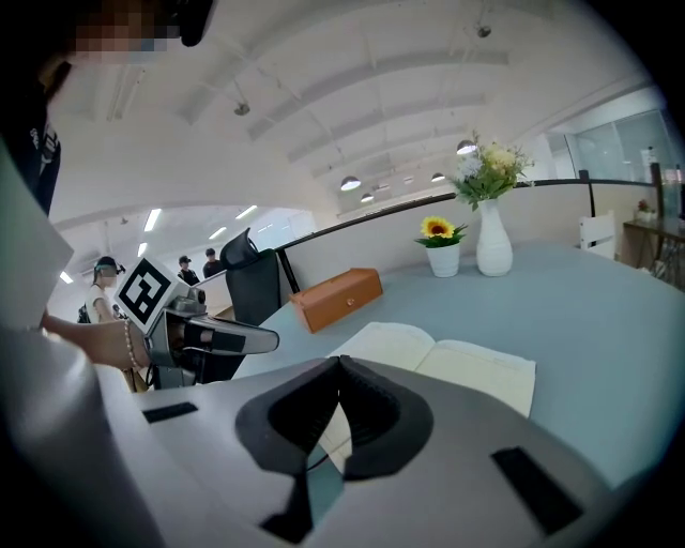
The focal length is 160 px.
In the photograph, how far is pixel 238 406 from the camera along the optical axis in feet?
0.139

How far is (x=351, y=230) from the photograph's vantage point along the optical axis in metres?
0.699

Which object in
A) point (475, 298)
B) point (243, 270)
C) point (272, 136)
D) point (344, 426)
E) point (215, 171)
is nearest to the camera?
point (344, 426)

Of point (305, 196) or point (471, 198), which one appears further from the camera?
point (305, 196)

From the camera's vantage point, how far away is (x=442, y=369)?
171 millimetres

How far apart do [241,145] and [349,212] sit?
407.9 cm

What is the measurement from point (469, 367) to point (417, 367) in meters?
0.068

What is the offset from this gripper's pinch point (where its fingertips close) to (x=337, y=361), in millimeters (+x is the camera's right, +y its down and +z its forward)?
(4, 3, -6)

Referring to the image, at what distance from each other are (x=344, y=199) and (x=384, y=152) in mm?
2106

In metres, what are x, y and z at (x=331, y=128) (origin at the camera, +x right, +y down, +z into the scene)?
(-0.236, -3.348, 2.872)

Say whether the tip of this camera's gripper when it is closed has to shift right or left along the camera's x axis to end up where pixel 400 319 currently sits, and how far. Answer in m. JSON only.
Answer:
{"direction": "right", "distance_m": 0.135}

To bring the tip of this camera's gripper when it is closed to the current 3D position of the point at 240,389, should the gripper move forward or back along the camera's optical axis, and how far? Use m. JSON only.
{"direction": "back", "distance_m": 0.053}

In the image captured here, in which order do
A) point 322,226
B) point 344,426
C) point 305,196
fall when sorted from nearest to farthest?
1. point 344,426
2. point 305,196
3. point 322,226

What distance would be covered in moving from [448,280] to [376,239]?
1.157ft

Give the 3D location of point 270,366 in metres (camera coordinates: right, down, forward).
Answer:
(-0.148, 0.185, 0.294)

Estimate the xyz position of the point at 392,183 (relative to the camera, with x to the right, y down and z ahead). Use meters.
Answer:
(1.788, -3.327, 5.106)

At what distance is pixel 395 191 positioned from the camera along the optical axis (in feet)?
16.969

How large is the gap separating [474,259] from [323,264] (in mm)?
649

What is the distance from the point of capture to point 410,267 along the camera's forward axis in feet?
2.095

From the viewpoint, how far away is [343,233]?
71.5cm

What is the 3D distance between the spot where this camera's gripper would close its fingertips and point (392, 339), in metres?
0.206

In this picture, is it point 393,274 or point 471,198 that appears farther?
point 393,274

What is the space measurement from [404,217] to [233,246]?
0.854 meters

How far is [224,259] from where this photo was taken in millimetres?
827

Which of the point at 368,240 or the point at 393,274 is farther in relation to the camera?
the point at 368,240

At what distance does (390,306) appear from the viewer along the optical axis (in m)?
0.397

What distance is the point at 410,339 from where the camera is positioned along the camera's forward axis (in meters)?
0.260
